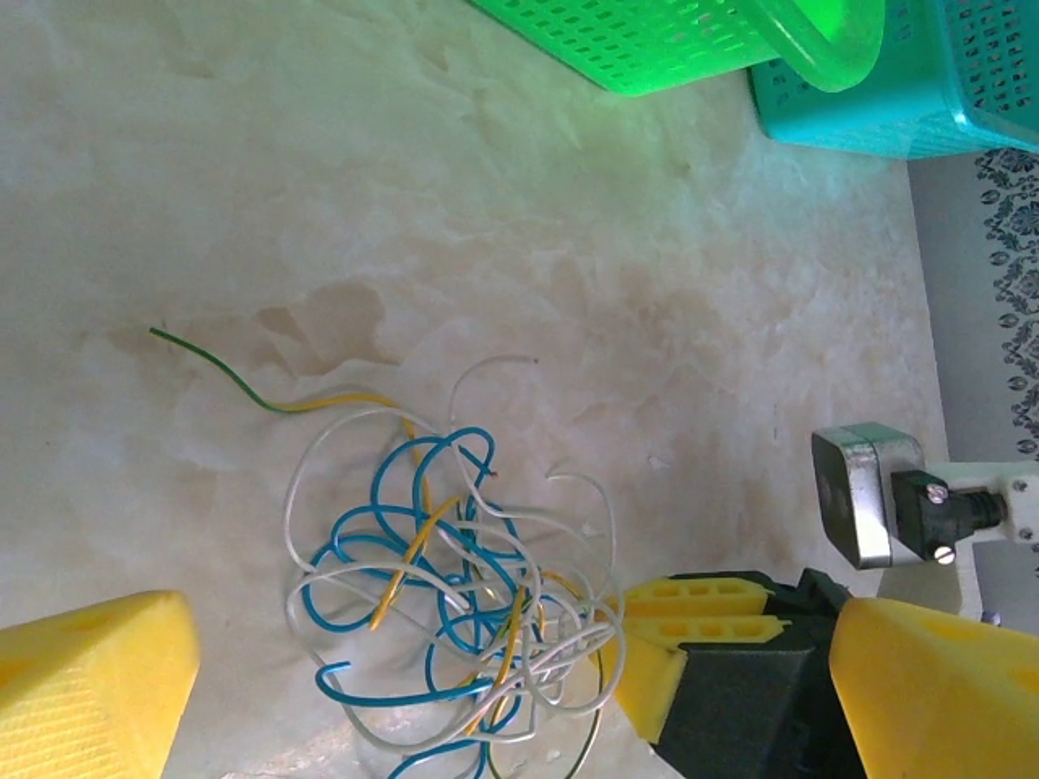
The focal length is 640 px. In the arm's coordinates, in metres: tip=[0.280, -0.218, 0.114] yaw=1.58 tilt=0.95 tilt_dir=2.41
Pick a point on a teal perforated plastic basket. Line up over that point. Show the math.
Teal perforated plastic basket: pixel (950, 88)
Going straight down, the gripper lands at: (251, 576)
Gap right in the image ≈ 0.256 m
Gap up in the image ≈ 0.208 m
Image right, in the arm's axes = (cos(yaw), sin(yaw)) = (cos(1.58), sin(1.58)) = (-0.009, 1.000)
Image up, in the arm's axes = (-sin(yaw), cos(yaw)) = (-1.000, -0.009)
Move = gap right * image right + gap up * image up = 0.256 * (-0.009, 1.000) + 0.208 * (-1.000, -0.009) = (-0.210, 0.254) m
Goal = tip + move = (0.280, -0.218) + (-0.210, 0.254) = (0.070, 0.036) m
Distance to move = sqrt((-0.210)^2 + 0.254^2) = 0.330 m
Lined up to begin with (within 0.02 m)? 0.330 >= 0.02, so no
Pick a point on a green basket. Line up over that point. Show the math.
Green basket: pixel (637, 47)
Going straight down, the gripper lands at: (251, 576)
Gap right in the image ≈ 0.110 m
Gap up in the image ≈ 0.188 m
Image right, in the arm's axes = (cos(yaw), sin(yaw)) = (cos(1.58), sin(1.58)) = (-0.009, 1.000)
Image up, in the arm's axes = (-sin(yaw), cos(yaw)) = (-1.000, -0.009)
Move = gap right * image right + gap up * image up = 0.110 * (-0.009, 1.000) + 0.188 * (-1.000, -0.009) = (-0.189, 0.108) m
Goal = tip + move = (0.280, -0.218) + (-0.189, 0.108) = (0.091, -0.110) m
Distance to move = sqrt((-0.189)^2 + 0.108^2) = 0.218 m
Lined up to begin with (within 0.02 m)? 0.218 >= 0.02, so no
